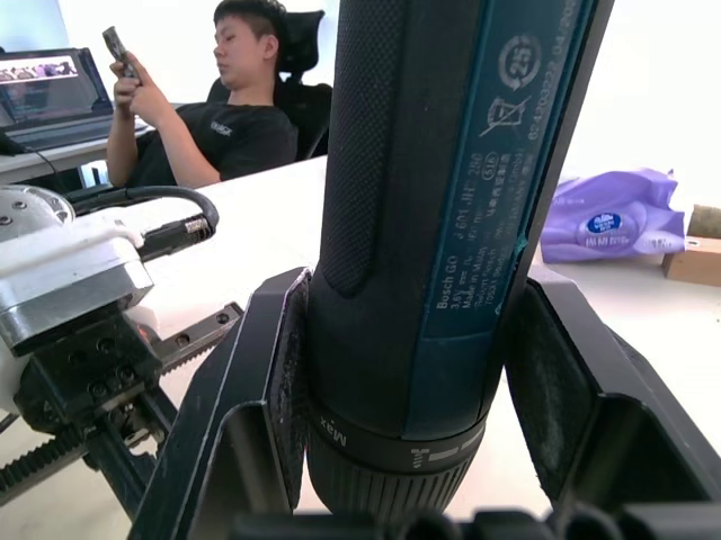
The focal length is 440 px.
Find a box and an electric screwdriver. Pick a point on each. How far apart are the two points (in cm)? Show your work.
Box: pixel (696, 264), depth: about 29.3 cm
Electric screwdriver: pixel (454, 118), depth: about 5.5 cm
Offset across the image: about 21.6 cm
Depth offset = 29.3 - 5.5 = 23.8 cm
Total distance = sqrt(offset across the image^2 + depth offset^2) = sqrt(21.6^2 + 23.8^2) = 32.1 cm
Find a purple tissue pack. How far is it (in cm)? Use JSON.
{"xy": [614, 214], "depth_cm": 30.7}
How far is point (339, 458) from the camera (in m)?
0.083
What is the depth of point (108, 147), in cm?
122.4
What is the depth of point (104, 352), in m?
0.144
